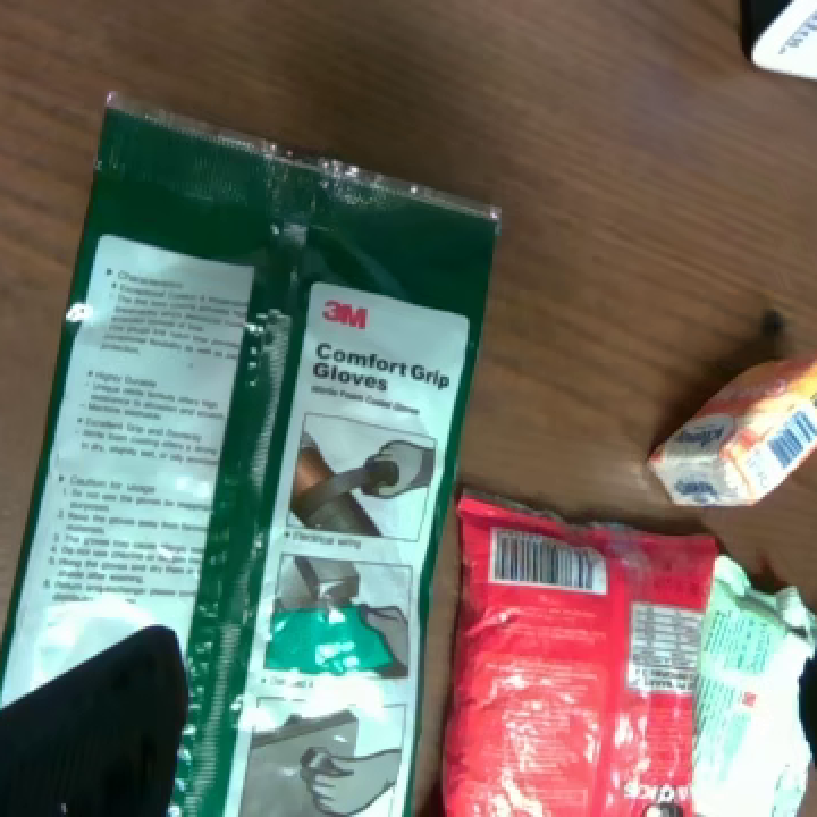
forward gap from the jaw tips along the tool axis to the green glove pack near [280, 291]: 17.6 cm
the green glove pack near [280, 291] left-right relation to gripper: left
